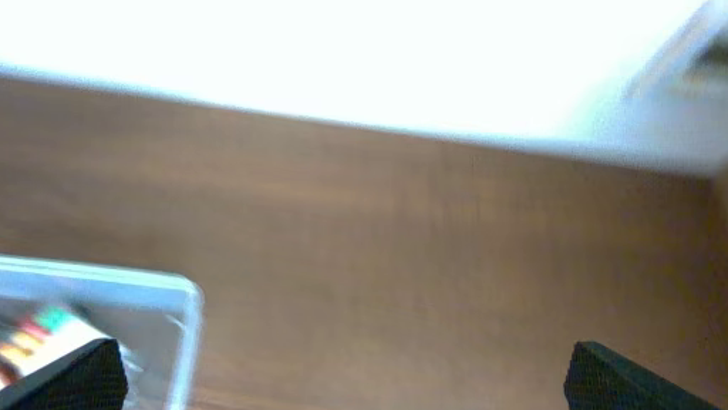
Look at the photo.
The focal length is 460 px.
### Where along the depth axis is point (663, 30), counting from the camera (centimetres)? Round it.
Point (663, 30) sits about 50 centimetres away.

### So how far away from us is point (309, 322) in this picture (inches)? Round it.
I'd say 21 inches.

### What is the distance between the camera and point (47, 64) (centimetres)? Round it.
Close to 61 centimetres.

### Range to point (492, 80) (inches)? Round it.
23 inches.

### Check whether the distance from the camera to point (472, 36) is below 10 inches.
no

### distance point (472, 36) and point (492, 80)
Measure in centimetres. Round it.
Approximately 8 centimetres.

